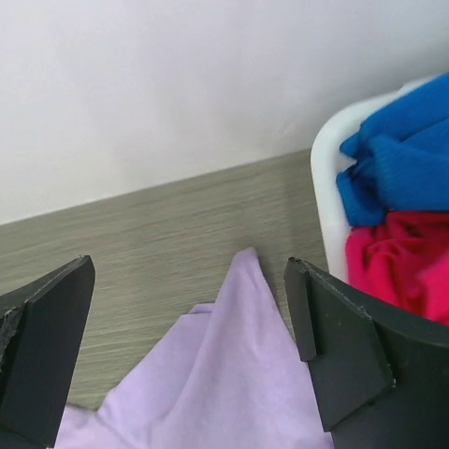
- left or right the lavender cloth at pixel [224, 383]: Right
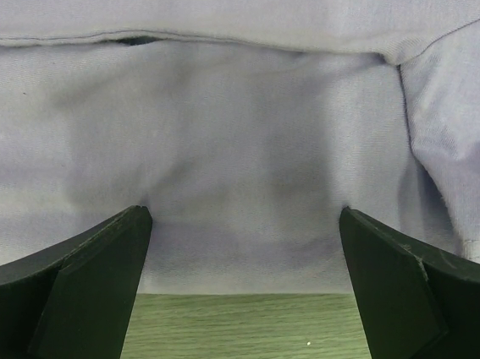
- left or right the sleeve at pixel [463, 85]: Right
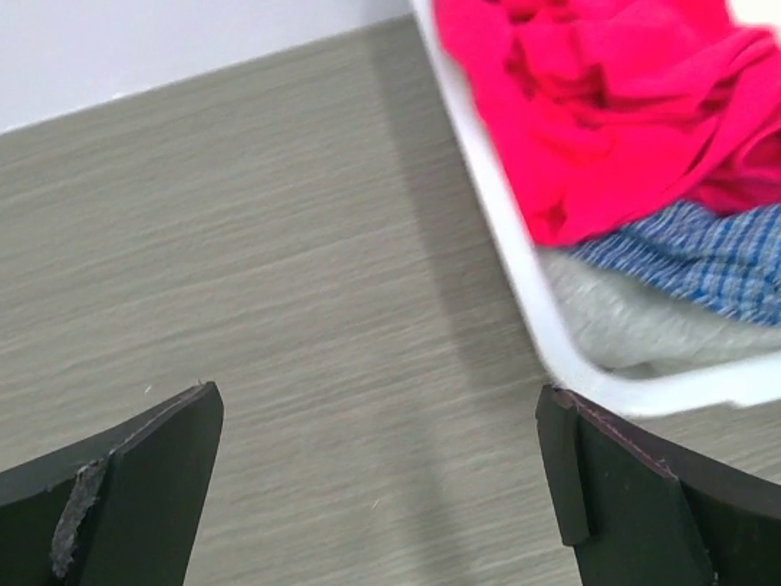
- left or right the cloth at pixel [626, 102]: Right
